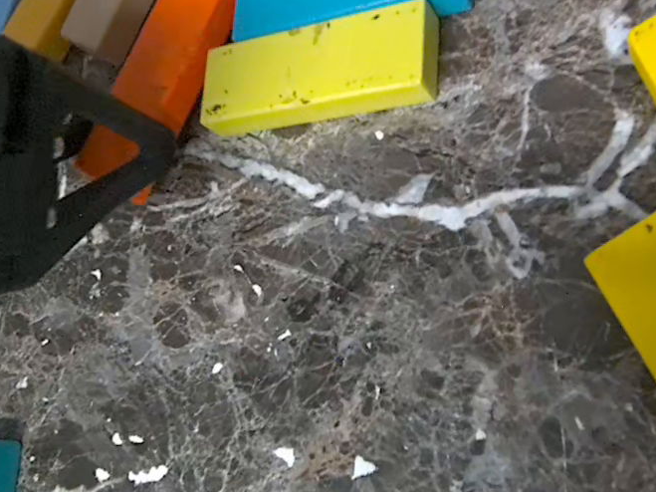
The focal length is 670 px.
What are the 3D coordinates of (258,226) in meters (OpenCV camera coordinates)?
(-0.024, -0.006, 0.248)

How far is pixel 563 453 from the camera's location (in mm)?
177

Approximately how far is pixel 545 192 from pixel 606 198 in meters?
0.02

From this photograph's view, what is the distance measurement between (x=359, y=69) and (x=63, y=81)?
3.56 inches

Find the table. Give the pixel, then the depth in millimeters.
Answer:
[363, 321], 217 millimeters

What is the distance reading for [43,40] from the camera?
31.7cm

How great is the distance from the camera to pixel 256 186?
25.3cm

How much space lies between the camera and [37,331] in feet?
0.96

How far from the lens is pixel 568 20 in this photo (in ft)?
0.68

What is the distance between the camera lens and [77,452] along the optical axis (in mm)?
264

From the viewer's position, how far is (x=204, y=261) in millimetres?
257

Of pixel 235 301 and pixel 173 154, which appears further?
pixel 173 154

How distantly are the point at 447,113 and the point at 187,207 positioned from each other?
0.11 m

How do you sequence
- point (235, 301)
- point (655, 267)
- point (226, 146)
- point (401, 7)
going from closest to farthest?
point (655, 267) → point (401, 7) → point (235, 301) → point (226, 146)

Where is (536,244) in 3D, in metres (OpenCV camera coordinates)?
(0.062, 0.000, 0.195)

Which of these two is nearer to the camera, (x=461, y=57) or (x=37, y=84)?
(x=37, y=84)

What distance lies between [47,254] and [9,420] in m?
0.11

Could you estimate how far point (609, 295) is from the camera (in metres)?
0.17
